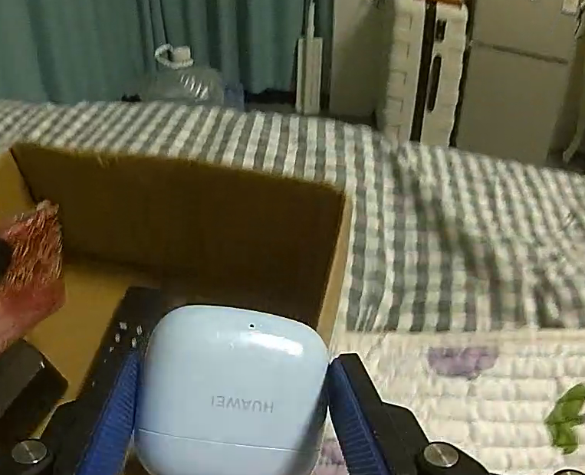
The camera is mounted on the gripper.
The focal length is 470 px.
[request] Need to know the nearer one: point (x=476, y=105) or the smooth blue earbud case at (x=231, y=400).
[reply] the smooth blue earbud case at (x=231, y=400)
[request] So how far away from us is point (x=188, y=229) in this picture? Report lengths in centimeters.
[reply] 27.6 centimetres
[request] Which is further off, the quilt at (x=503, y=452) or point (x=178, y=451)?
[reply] the quilt at (x=503, y=452)
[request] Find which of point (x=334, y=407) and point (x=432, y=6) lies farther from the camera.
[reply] point (x=432, y=6)
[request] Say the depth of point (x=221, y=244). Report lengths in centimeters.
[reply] 27.9 centimetres
